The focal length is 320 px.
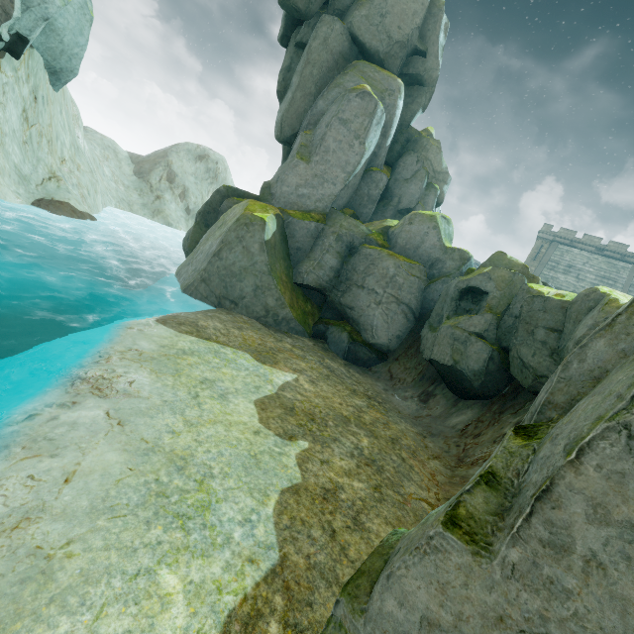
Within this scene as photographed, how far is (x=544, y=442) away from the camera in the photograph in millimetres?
2203

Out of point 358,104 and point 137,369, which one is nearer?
point 137,369

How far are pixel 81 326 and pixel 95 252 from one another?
8.80m

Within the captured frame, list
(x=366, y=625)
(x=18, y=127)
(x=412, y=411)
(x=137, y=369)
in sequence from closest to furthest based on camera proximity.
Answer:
(x=366, y=625) < (x=137, y=369) < (x=412, y=411) < (x=18, y=127)

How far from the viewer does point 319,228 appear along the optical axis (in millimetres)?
18062

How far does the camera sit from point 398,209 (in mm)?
22641

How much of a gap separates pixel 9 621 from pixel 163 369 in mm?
5541

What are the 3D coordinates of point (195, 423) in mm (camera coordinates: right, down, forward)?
(-2539, 2228, 6633)

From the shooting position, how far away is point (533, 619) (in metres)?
1.78

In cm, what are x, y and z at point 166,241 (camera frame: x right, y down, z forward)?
(-1962, -991, 4144)

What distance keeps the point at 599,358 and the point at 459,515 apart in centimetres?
160

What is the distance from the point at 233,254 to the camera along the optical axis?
15.6 metres

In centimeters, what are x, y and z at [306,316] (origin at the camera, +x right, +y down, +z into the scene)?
(-58, -3, 1783)

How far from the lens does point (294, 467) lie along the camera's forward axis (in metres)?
6.68

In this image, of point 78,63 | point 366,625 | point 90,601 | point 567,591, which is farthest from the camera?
point 78,63

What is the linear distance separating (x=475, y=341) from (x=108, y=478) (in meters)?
11.3

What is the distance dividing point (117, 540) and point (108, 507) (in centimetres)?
51

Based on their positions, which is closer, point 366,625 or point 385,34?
point 366,625

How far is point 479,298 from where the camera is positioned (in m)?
12.6

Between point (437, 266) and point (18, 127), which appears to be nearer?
point (437, 266)

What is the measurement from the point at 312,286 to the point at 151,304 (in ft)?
31.1

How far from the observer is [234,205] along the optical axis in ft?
61.6

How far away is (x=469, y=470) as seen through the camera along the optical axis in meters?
9.21
